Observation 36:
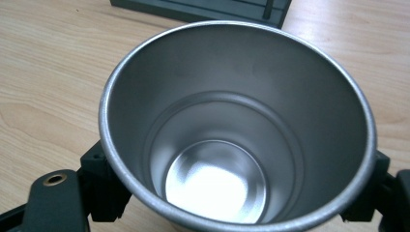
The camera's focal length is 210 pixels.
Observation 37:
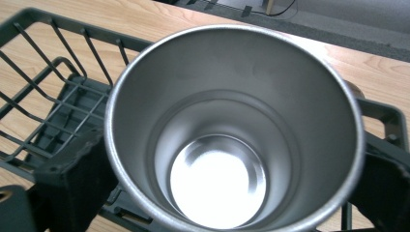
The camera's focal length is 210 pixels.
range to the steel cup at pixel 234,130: 11cm.
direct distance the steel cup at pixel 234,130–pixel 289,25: 151cm.
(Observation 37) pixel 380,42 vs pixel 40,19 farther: Pixel 380,42.
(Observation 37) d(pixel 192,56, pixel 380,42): 169cm.
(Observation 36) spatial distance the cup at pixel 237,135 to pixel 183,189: 4cm.
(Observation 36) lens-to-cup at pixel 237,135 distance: 11cm.
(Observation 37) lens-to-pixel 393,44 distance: 128cm.
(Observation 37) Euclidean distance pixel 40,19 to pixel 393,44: 174cm.
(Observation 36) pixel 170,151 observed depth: 10cm.
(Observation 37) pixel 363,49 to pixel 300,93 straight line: 154cm.
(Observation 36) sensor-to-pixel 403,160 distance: 16cm.
